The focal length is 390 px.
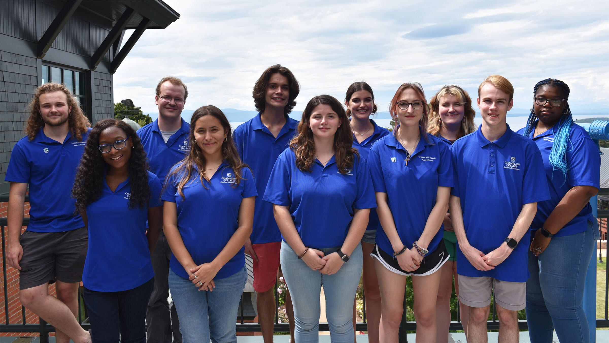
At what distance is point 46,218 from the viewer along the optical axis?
2.93m

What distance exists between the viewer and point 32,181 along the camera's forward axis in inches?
115

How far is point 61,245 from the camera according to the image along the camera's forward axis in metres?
2.96

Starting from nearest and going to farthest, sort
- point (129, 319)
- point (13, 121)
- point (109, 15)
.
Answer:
point (129, 319) < point (13, 121) < point (109, 15)

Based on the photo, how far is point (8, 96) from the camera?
289 inches

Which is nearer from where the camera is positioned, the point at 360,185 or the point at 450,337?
the point at 360,185

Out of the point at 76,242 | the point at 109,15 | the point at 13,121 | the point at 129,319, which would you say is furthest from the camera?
the point at 109,15

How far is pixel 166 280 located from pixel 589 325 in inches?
133

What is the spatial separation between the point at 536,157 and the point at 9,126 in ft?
28.6

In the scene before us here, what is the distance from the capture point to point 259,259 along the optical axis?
306 centimetres

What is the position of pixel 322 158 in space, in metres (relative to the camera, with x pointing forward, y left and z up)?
(2.56, -0.12, 0.08)

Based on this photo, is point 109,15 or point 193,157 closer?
point 193,157

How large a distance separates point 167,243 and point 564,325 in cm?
286

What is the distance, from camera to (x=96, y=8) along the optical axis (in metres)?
9.87

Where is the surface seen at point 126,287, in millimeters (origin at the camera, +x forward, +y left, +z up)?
(2371, 1079, -704)

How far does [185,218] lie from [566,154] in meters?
2.54

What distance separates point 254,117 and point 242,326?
6.20 feet

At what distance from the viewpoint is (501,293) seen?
2529 millimetres

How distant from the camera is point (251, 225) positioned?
97.7 inches

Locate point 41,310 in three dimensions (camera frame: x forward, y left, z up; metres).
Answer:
(2.93, 1.97, -1.04)

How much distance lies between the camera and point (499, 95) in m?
2.55

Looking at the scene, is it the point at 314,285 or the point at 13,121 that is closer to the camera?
the point at 314,285

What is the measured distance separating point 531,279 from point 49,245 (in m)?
3.57
